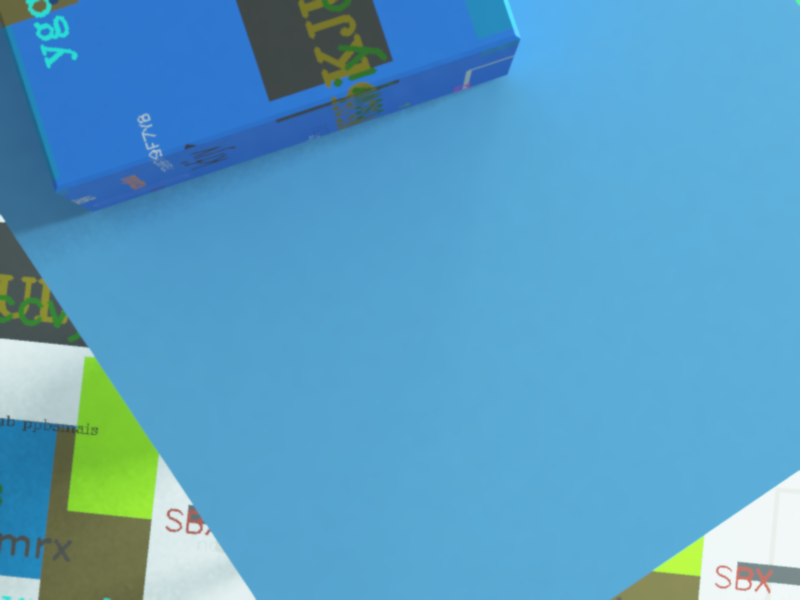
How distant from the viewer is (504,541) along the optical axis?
1.033 ft

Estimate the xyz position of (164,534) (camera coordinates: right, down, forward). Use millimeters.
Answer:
(-139, 139, 918)

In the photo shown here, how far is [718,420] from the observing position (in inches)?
12.45

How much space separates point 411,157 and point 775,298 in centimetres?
8.0

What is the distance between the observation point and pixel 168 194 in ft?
1.044

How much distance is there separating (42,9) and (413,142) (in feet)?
0.261

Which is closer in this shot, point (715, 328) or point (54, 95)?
point (54, 95)

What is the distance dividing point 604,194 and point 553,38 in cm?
3.4

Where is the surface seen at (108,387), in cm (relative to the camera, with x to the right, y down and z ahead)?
(-17.3, 5.2, 92.2)

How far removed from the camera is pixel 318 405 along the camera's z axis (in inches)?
12.45

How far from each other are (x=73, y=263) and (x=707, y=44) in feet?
0.453

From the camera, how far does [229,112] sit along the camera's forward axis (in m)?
0.282

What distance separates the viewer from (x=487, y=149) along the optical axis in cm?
31.9

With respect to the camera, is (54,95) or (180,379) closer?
(54,95)

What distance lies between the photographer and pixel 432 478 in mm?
316

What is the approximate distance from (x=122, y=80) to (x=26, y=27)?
20 millimetres

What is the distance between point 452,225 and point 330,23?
0.055 metres

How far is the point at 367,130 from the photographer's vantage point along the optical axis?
319mm

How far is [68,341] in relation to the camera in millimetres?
923

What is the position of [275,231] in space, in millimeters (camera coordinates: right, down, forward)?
(-26, -14, 318)

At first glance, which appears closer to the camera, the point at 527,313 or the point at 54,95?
the point at 54,95
